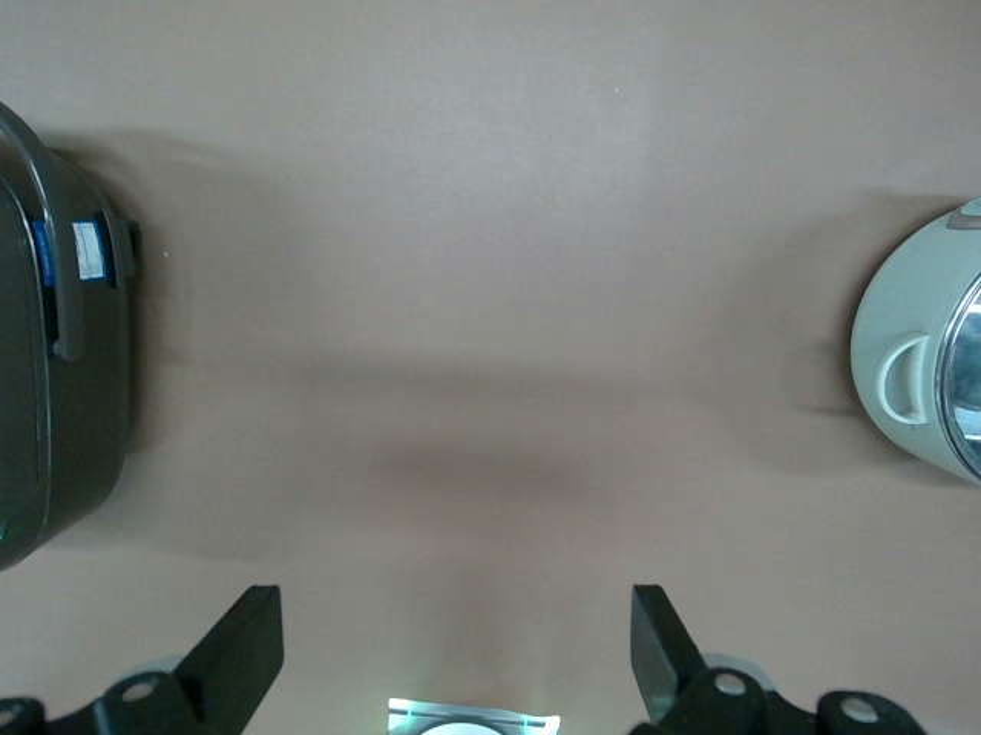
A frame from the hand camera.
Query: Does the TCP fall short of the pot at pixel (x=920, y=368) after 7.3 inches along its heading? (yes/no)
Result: Yes.
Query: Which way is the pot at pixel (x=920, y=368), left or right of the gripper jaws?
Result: Right.
